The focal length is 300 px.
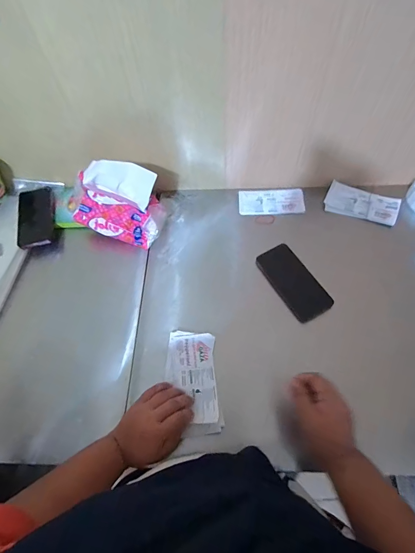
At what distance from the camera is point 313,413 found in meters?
0.407

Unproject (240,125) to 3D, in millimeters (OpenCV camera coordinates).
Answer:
(67, -304, 613)

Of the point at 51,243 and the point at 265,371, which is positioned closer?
the point at 265,371

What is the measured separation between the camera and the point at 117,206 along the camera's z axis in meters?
0.641

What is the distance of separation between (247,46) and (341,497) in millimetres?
647

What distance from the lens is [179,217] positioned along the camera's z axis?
72.3 centimetres

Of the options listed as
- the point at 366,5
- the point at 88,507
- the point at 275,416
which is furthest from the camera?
the point at 275,416

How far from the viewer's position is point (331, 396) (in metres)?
0.406

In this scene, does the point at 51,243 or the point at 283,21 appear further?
the point at 51,243

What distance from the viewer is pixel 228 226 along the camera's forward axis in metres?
0.700

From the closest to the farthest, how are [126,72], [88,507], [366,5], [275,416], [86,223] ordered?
[88,507] < [366,5] < [126,72] < [275,416] < [86,223]

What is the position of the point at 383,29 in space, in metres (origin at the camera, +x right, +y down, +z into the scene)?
(0.271, -0.380, 0.467)

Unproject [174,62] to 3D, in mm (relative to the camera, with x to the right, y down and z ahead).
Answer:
(-56, -366, 519)

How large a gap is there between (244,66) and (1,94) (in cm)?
48.1

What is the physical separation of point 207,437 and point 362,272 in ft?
1.470

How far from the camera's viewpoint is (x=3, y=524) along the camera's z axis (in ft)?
1.135

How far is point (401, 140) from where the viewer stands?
0.639m

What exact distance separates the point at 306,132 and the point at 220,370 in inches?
20.30

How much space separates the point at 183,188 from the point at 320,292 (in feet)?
1.337

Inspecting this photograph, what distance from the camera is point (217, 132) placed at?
630mm

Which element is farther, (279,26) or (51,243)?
(51,243)

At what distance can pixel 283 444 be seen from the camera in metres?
0.571

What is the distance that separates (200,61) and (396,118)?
1.289 feet
